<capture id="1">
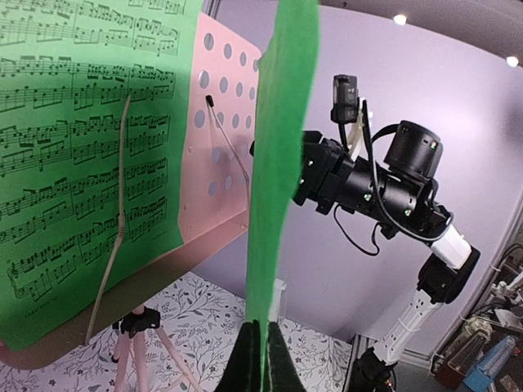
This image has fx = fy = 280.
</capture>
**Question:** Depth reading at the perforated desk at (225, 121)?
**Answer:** 0.338 meters

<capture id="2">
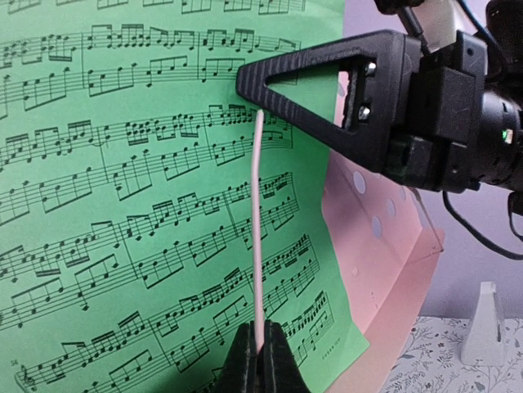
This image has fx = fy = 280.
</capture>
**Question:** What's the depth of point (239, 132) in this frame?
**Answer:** 0.141 meters

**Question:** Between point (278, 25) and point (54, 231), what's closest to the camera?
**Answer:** Point (54, 231)

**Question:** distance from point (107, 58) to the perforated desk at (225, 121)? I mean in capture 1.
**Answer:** 0.190 meters

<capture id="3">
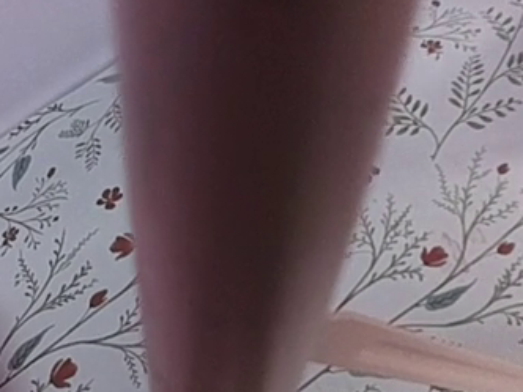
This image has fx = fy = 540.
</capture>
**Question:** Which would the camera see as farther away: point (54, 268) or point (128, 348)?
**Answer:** Point (54, 268)

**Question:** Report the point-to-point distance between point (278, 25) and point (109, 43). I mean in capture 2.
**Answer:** 0.079 meters

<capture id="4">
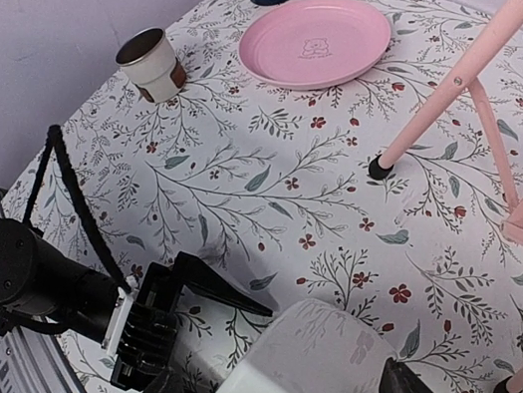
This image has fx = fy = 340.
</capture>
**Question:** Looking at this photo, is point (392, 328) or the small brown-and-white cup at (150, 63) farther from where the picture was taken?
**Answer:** The small brown-and-white cup at (150, 63)

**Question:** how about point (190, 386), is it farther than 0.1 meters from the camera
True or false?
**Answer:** True

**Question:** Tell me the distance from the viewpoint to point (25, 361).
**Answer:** 0.316 meters

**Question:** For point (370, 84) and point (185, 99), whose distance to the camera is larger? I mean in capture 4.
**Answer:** Point (185, 99)

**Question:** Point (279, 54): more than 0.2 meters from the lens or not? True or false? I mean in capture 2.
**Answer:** False

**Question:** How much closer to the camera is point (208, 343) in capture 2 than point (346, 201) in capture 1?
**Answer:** 0.180 meters

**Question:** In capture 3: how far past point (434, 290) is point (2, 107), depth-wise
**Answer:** 0.191 meters

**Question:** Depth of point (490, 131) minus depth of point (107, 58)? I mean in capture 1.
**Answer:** 0.382 meters

